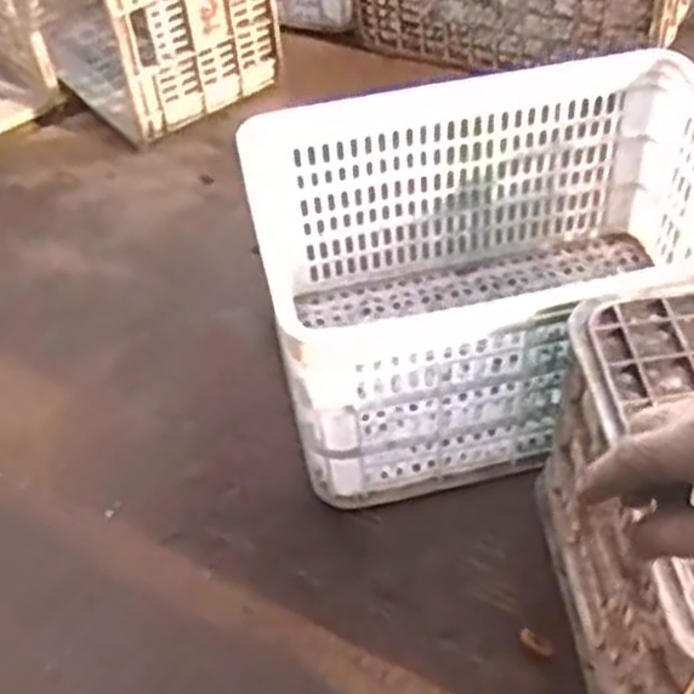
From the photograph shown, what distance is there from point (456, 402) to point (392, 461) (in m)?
0.116

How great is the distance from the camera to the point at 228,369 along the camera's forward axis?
1062mm

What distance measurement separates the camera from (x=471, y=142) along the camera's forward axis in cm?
104.5

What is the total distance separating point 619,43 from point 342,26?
45.5 cm

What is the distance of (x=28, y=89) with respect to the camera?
57.76 inches

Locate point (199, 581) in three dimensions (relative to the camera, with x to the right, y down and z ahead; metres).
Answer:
(-0.145, 0.236, 0.909)

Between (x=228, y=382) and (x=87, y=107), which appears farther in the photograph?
(x=87, y=107)

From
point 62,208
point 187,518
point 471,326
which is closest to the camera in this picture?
point 471,326

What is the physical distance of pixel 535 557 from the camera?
0.895 m

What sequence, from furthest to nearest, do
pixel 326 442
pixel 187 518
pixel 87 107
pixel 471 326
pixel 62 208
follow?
pixel 87 107 → pixel 62 208 → pixel 187 518 → pixel 326 442 → pixel 471 326

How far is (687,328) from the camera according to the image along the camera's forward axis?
73.9 centimetres

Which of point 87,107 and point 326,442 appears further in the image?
point 87,107

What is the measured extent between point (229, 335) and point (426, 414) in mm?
324

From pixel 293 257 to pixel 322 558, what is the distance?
0.373 m

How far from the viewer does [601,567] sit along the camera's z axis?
0.750 m

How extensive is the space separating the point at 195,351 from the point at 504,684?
0.521 meters

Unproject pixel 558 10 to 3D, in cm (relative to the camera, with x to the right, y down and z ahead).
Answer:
(31.2, -49.0, 132.4)

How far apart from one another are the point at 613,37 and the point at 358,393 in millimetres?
789

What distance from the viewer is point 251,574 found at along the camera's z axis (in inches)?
35.88

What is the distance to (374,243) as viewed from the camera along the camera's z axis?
3.664 feet

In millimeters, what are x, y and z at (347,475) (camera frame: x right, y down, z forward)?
(3, 136, 952)

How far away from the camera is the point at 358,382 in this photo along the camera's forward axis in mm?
837

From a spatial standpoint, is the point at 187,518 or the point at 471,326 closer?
the point at 471,326
